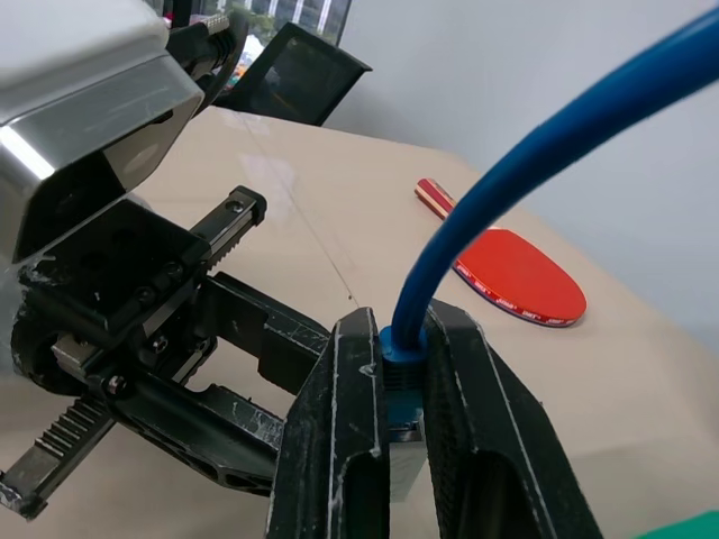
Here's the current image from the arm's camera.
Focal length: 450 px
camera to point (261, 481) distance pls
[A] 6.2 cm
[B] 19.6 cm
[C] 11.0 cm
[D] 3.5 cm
C

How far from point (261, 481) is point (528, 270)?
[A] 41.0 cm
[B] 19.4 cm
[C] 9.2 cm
A

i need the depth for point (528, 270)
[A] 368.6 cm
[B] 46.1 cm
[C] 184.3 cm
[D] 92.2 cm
B

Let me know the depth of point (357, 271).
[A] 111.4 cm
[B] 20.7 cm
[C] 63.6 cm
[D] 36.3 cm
D

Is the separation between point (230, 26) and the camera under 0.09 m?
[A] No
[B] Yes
A

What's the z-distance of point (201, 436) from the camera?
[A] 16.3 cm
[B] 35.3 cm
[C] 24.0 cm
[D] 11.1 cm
D

